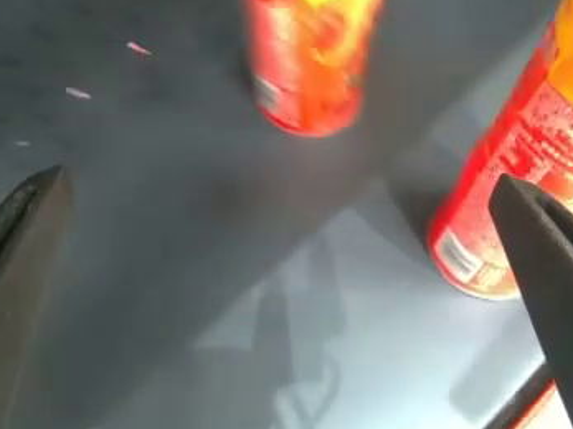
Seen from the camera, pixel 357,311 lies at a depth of 31.3 cm.
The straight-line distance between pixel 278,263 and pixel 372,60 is 17.1 cm.
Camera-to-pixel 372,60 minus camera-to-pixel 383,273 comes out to 7.3 cm.
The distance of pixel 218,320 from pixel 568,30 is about 22.2 cm.
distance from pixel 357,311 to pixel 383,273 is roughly 2.9 cm
